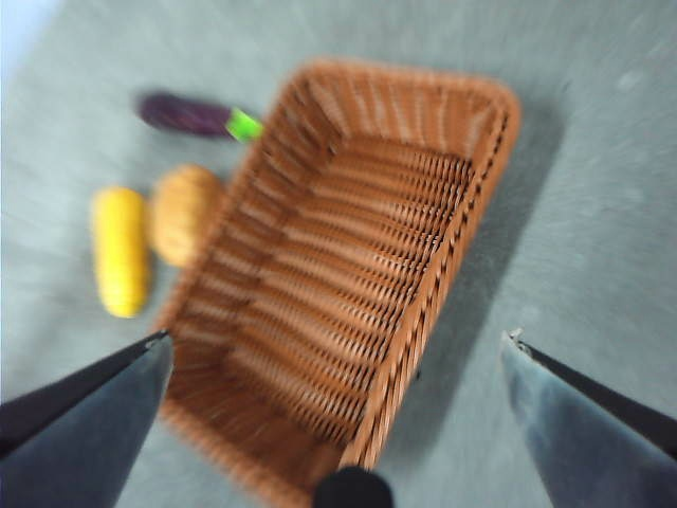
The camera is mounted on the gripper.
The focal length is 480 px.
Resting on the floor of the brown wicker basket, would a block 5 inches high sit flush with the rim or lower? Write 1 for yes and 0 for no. 0
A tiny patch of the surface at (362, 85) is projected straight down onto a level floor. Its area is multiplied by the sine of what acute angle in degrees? 17
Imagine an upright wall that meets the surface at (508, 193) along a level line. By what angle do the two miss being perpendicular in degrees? 0
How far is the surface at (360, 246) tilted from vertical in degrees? 88
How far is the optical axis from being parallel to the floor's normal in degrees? 31
